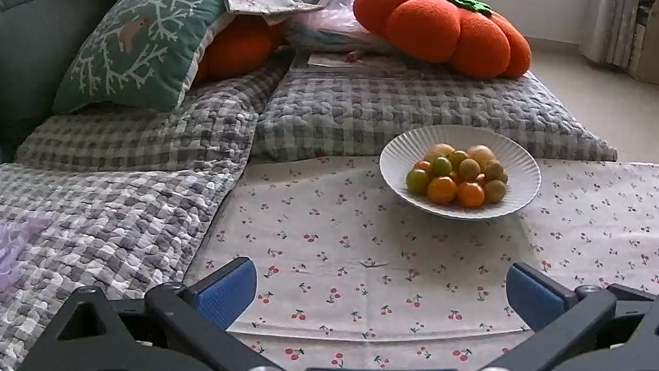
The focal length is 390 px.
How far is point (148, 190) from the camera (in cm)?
42.1
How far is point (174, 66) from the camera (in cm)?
53.5
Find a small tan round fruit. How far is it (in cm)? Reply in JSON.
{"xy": [493, 189], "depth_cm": 46.1}
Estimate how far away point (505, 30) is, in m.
0.69
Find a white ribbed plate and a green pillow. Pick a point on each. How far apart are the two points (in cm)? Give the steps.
White ribbed plate: pixel (409, 147), depth ≈ 55.2 cm
Green pillow: pixel (141, 56), depth ≈ 52.2 cm
Gap in the image plane ≈ 45.0 cm
Depth gap = 55.2 - 52.2 = 3.0 cm
Straight-line distance = sqrt(gap in the image plane^2 + depth gap^2) = sqrt(45.0^2 + 3.0^2) = 45.1 cm
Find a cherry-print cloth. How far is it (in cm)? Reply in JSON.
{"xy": [365, 279], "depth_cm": 40.0}
